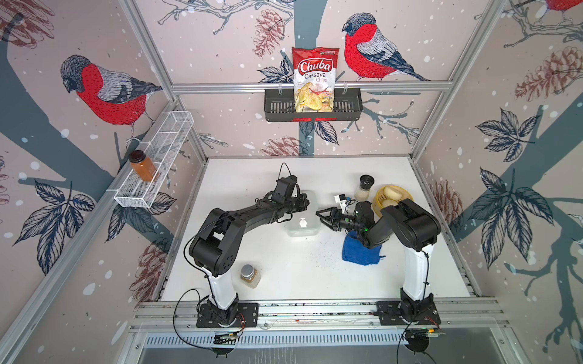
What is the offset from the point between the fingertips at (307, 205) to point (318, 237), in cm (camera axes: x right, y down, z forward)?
4.7, 13.6, -1.6
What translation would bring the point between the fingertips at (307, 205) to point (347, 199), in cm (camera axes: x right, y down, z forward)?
16.7, -2.8, -1.8
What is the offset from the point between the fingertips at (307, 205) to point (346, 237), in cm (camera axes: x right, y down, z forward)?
16.1, 12.8, -3.3
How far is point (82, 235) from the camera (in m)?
0.55
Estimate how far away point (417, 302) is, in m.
0.64
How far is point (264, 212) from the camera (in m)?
0.64
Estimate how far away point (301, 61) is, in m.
0.87
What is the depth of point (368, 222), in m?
0.81
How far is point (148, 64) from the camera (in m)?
0.84
